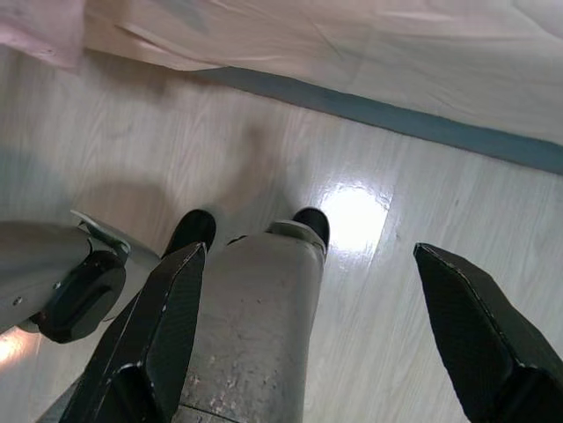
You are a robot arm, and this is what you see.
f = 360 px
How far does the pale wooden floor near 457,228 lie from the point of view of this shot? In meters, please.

The camera is 0.586 meters from the pale wooden floor near 457,228.

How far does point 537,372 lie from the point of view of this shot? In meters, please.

The camera is 0.065 meters from point 537,372.

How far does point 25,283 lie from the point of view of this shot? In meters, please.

The camera is 0.257 meters from point 25,283.

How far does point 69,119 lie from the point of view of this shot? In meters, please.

The camera is 0.640 meters from point 69,119.

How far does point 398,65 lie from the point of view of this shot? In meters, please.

The camera is 0.299 meters from point 398,65.

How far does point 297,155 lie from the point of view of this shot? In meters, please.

The camera is 0.605 meters from point 297,155.

